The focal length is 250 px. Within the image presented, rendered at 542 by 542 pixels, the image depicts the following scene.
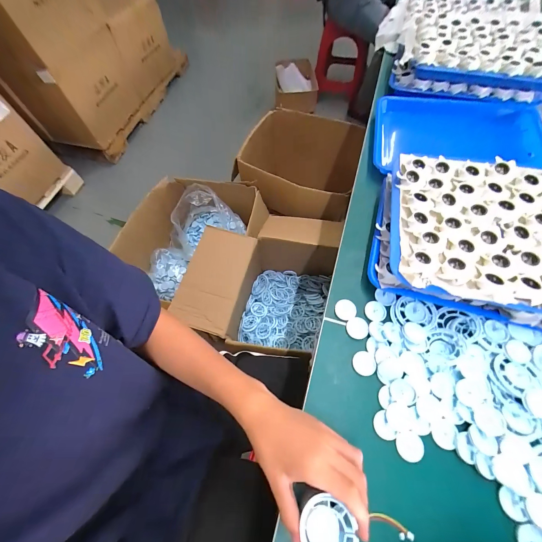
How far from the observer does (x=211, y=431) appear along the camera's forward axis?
43.4 cm

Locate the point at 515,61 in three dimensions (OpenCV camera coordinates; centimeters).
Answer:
(50.2, -43.0, 52.1)

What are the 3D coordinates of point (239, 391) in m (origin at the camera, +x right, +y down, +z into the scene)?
(-0.039, 0.152, 0.320)

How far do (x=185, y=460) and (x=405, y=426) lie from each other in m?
0.33

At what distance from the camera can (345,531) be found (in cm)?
24.8

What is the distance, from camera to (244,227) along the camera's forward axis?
1.05m

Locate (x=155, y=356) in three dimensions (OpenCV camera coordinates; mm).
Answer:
(-172, 128, 379)

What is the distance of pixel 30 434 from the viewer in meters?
0.21

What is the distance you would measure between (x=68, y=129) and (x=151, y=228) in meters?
0.94

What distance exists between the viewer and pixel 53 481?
8.66 inches

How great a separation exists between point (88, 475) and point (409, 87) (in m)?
0.88

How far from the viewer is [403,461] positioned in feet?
1.01

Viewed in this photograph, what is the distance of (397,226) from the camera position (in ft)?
1.27

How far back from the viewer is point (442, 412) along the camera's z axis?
322 millimetres

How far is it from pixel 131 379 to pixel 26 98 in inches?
67.89

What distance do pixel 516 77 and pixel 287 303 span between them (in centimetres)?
82.1

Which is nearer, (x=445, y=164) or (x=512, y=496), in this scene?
(x=512, y=496)

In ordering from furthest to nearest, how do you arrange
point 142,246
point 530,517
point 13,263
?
1. point 142,246
2. point 530,517
3. point 13,263

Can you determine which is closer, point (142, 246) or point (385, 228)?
point (385, 228)

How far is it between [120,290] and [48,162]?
4.604 feet

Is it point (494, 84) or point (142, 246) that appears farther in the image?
point (142, 246)

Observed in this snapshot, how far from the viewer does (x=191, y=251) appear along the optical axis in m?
1.03

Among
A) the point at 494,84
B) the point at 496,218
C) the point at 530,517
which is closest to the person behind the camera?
the point at 530,517
